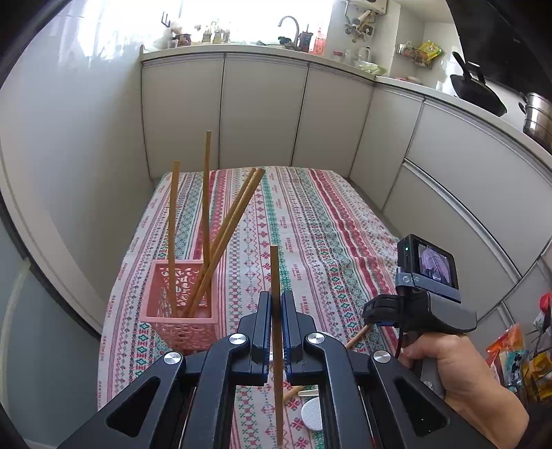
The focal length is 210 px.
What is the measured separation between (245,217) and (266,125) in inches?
29.01

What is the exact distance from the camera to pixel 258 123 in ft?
3.124

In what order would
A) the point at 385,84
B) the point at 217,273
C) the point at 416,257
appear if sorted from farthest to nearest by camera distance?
the point at 385,84 → the point at 217,273 → the point at 416,257

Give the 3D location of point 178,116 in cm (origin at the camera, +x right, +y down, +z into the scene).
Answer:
(-48.2, -61.2, 82.4)

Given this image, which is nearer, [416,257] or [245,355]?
[245,355]

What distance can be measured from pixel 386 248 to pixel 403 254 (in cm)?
26.7

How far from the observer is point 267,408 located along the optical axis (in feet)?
0.660

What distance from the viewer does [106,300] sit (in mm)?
515

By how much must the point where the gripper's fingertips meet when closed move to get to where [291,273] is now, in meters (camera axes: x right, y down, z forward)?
(0.025, 0.019, 0.229)

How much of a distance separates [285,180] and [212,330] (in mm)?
510

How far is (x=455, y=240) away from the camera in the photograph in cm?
59.7

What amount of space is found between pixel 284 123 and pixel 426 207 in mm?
794

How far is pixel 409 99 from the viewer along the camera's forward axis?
676 mm

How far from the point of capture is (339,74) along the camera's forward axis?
2.672ft

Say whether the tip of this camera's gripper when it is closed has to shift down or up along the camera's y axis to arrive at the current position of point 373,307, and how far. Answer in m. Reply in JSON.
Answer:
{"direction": "down", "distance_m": 0.035}

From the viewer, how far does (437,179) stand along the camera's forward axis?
653mm

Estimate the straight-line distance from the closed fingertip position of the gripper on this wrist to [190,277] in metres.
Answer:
0.147

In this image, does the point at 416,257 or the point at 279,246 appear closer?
the point at 416,257

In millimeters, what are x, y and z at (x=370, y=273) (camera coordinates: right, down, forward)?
(182, 62, 385)

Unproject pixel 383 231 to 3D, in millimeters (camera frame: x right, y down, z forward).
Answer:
(273, -26, 497)

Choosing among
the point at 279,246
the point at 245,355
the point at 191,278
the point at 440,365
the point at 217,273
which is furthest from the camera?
the point at 279,246

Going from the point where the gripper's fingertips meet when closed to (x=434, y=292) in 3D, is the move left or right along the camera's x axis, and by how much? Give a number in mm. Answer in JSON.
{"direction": "right", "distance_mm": 155}

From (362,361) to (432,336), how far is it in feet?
0.446

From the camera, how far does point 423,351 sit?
0.140m

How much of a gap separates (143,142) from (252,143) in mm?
584

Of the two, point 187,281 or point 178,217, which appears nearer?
point 187,281

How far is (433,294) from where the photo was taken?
137mm
